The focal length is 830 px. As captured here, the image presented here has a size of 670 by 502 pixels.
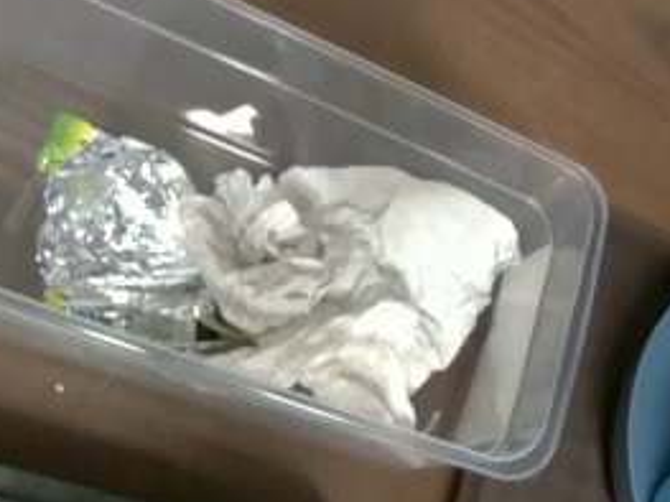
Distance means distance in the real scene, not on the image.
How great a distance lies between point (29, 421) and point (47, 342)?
0.031 m

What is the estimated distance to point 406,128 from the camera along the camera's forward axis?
0.344m

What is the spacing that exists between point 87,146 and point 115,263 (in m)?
0.047

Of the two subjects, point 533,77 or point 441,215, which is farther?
point 533,77

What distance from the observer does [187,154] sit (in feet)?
1.288

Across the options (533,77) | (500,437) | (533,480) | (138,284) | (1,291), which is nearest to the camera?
(1,291)

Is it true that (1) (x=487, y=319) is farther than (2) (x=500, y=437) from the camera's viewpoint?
Yes

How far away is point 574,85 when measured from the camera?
0.468 m

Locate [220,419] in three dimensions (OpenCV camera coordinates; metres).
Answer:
(-0.046, 0.071, 0.367)

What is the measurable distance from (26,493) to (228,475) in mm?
73

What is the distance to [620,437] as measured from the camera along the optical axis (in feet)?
1.214

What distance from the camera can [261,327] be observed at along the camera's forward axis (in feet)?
1.128

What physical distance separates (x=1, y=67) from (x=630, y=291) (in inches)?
12.54

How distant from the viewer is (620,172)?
1.495ft

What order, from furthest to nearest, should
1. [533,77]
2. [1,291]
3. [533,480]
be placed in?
[533,77] > [533,480] > [1,291]

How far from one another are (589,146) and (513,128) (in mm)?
47

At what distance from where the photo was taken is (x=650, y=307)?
1.409 feet

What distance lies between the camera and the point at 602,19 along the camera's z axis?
0.490 meters

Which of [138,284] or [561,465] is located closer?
[138,284]

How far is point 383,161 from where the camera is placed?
36.9 centimetres

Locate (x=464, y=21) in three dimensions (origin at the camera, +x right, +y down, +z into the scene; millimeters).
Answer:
(74, -130, 466)

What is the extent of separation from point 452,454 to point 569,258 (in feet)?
0.334

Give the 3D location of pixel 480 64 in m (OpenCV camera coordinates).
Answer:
(0.082, -0.104, 0.458)
